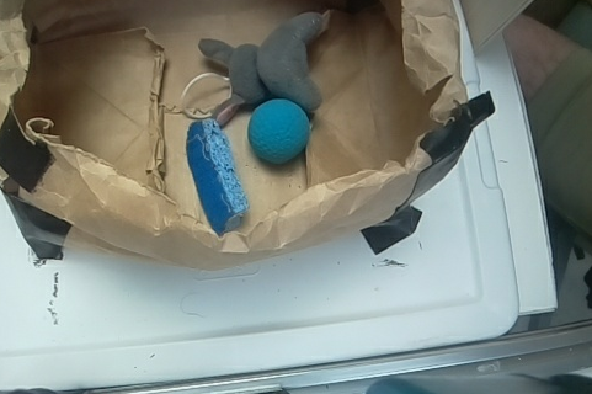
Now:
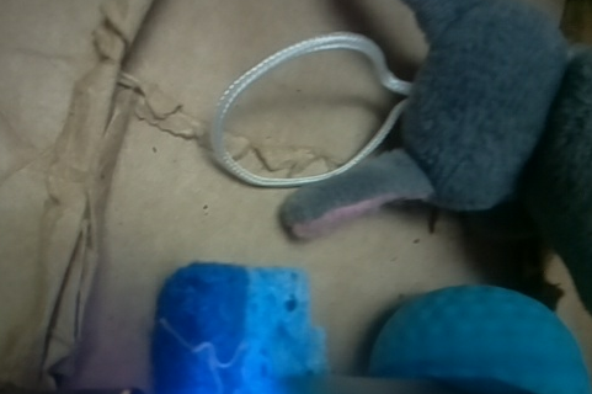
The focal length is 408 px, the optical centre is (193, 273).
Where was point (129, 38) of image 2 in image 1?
[158, 94]
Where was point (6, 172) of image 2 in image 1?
[138, 133]
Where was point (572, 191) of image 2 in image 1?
[266, 81]
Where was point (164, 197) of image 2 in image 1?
[177, 128]
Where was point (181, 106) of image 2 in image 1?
[175, 106]
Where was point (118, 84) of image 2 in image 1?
[158, 105]
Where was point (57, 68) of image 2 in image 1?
[144, 106]
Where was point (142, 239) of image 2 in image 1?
[174, 140]
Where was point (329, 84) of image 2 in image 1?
[213, 86]
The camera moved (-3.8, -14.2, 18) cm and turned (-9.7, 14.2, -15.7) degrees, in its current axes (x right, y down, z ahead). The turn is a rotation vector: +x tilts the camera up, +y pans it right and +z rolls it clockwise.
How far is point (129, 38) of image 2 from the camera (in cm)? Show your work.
Match in image 1: (158, 94)
Lens distortion: too large to triangulate
Depth by eye ≈ 6.4 cm
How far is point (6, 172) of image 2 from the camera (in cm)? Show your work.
Match in image 1: (138, 133)
Lens distortion: small
With the camera's turn undone = (138, 133) rotated by (9.7, -14.2, 15.7) degrees = (79, 13)
Shift in y = 13 − 172 = -159 px
Pixels from centre = 13 − 273 = -260 px
Depth = (focal length × move down − pixels from centre × move ahead) ÷ shift = (408 × (-14.2) − (-260) × 18) ÷ (-159) = (-5793.6 − (-4680)) ÷ (-159) = -1113.6 ÷ (-159) = 7.0 cm
